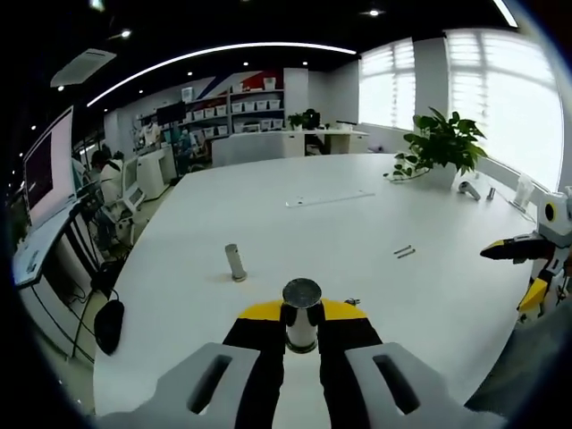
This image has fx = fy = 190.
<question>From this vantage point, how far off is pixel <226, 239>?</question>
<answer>39.8 cm.</answer>
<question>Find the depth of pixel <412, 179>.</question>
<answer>74.8 cm.</answer>
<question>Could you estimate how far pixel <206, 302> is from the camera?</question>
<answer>25.2 cm.</answer>
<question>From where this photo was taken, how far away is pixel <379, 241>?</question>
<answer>37.6 cm.</answer>
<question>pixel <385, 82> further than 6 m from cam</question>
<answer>No.</answer>
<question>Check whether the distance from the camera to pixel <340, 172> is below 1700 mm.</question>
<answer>Yes.</answer>
